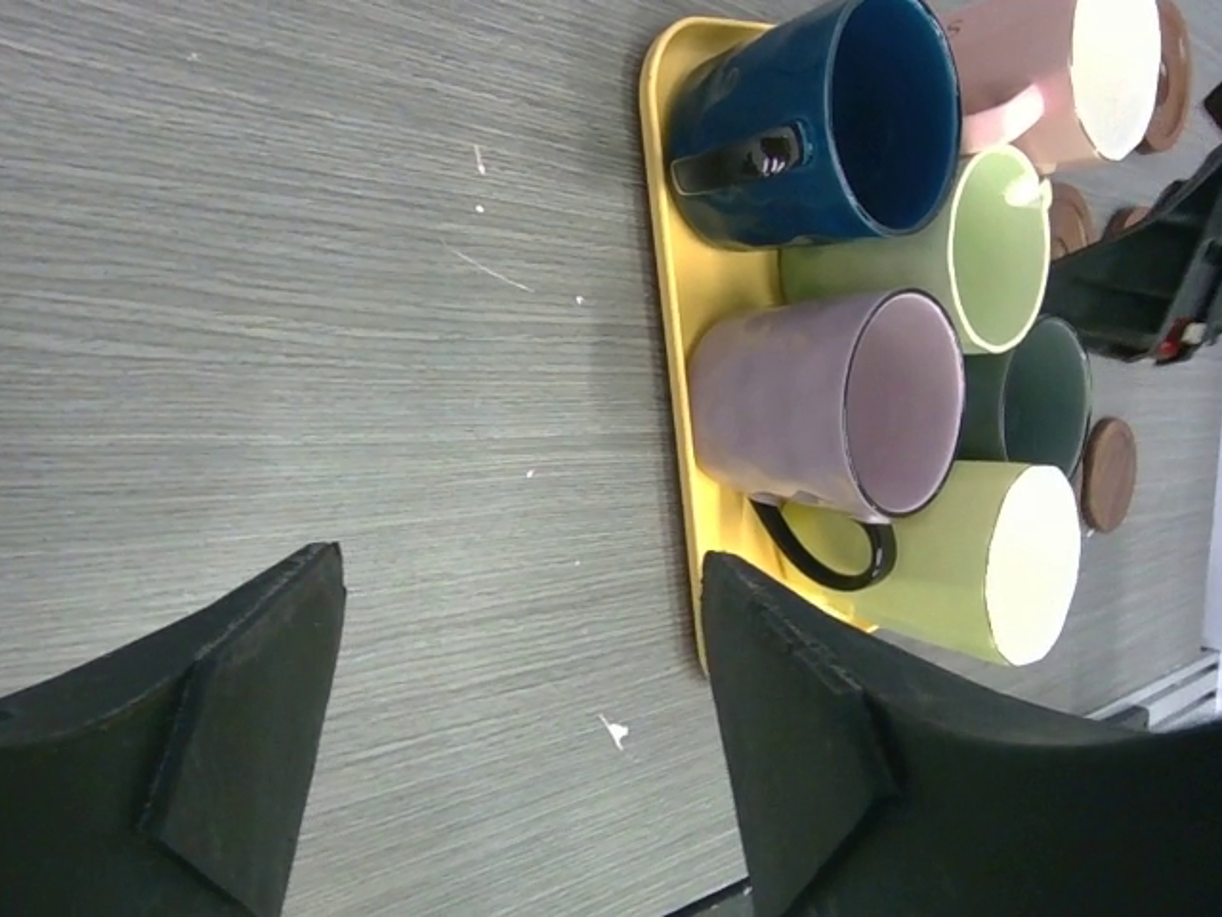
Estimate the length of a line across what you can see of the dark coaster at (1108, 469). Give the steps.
Actual size ≈ 8.6 cm
Edges: (1100, 529), (1116, 420)
Apparent size = √((1116 - 1100)² + (529 - 420)²) = 110 px
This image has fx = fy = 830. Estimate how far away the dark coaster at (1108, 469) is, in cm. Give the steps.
Distance from the camera = focal length · actual size / apparent size = 830 · 8.6 / 110 = 64.9 cm
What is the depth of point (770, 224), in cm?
32.2
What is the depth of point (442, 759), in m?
0.315
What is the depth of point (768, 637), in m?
0.104
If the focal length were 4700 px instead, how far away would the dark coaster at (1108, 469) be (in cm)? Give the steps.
Distance from the camera = focal length · actual size / apparent size = 4700 · 8.6 / 110 = 367.5 cm
